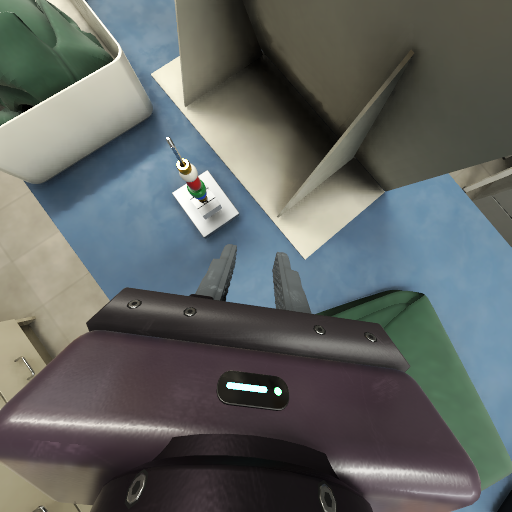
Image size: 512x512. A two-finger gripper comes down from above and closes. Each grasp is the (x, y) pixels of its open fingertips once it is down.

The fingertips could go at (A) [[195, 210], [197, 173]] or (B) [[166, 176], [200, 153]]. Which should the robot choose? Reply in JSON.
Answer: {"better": "B", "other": "misses"}

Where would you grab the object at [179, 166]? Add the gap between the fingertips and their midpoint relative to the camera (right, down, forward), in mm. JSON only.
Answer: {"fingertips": [[159, 172], [205, 158]], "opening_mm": 48, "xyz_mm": [-74, -91, 181]}

